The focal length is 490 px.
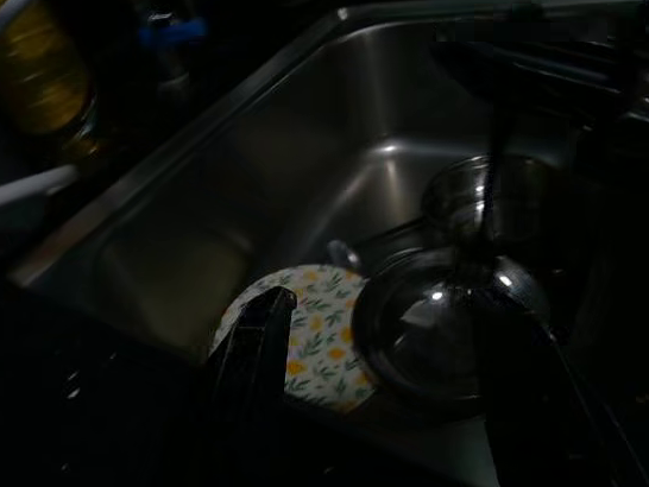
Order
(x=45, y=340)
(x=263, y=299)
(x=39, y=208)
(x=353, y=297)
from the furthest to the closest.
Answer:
(x=353, y=297) → (x=39, y=208) → (x=45, y=340) → (x=263, y=299)

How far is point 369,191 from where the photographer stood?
630 millimetres

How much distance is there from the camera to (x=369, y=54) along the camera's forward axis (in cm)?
60.1

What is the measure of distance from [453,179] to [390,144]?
149mm

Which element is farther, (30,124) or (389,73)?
(389,73)

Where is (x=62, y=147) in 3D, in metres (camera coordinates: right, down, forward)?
(-0.228, -0.083, 0.432)

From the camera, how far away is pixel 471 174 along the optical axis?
0.520 metres

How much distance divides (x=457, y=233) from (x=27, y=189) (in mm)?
368

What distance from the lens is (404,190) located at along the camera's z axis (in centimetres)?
62.2

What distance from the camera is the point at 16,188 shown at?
326 millimetres

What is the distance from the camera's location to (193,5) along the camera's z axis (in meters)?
0.450

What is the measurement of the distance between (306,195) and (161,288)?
235mm

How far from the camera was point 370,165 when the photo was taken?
649 mm

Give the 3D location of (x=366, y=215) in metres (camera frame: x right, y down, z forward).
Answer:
(0.054, -0.035, 0.607)

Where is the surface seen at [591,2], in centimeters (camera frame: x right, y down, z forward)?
(27.7, -24.9, 48.7)

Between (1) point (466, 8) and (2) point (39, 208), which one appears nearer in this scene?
(2) point (39, 208)

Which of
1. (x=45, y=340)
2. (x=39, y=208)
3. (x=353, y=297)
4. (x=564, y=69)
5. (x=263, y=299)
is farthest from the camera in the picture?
(x=353, y=297)

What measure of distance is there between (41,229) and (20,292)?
76 millimetres

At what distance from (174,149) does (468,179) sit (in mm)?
304

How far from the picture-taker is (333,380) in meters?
0.445

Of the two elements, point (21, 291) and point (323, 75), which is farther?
point (323, 75)

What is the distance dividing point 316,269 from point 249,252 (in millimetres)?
77

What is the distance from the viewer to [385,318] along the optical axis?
1.390 ft
